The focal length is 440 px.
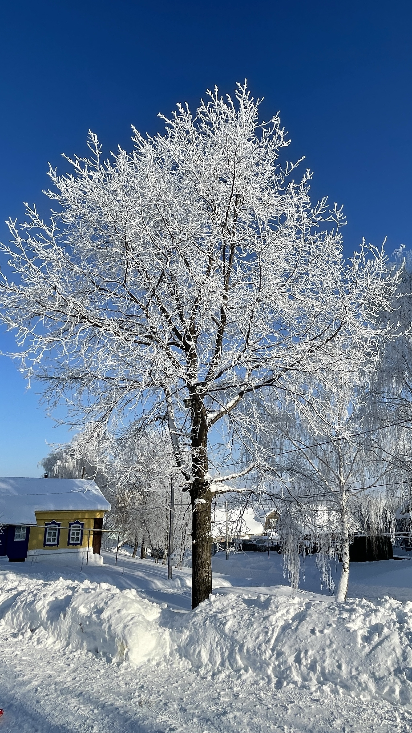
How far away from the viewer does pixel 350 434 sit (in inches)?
293

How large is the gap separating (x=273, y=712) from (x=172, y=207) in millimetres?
6636

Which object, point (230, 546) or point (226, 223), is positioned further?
point (230, 546)

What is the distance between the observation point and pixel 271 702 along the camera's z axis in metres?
3.95

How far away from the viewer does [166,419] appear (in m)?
7.96

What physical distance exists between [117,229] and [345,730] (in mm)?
6772

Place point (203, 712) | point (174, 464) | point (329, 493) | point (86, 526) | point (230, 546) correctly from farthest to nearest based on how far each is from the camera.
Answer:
point (86, 526) > point (329, 493) > point (230, 546) > point (174, 464) > point (203, 712)

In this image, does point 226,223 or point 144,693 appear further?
point 226,223

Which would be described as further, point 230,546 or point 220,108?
point 230,546

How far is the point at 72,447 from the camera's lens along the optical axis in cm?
700

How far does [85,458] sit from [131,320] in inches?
103

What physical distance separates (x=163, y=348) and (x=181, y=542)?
96.4ft

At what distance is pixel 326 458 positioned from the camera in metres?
15.6

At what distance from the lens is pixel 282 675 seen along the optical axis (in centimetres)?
434

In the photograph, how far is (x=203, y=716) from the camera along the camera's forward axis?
3.73 m

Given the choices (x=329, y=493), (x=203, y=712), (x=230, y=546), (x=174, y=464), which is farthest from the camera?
(x=329, y=493)

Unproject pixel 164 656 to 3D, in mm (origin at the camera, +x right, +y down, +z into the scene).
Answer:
(-482, 3326, 5078)

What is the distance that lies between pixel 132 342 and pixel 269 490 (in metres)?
3.54

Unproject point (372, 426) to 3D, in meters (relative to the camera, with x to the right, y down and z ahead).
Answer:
(5.65, 2.04, 15.02)

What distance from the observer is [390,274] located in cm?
1453

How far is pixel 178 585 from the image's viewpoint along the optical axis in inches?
749

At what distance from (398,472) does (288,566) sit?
17.0 feet

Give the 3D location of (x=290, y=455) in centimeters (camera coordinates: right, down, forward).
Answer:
(286, 302, 1497)
